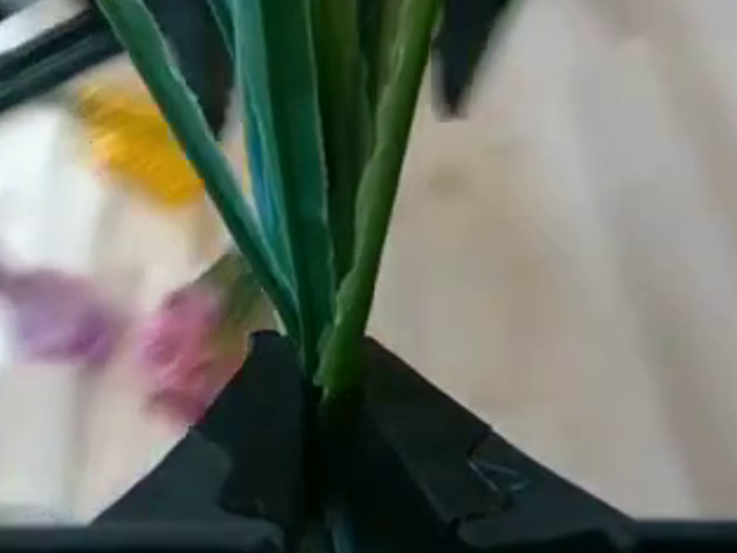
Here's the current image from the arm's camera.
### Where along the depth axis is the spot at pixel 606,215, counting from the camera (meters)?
0.411 m

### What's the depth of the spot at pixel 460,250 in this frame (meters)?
0.437 m

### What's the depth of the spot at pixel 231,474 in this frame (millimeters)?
66 mm

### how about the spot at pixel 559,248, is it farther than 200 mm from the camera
yep

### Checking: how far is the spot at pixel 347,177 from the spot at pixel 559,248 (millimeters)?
334 mm

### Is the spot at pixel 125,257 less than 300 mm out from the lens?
nope

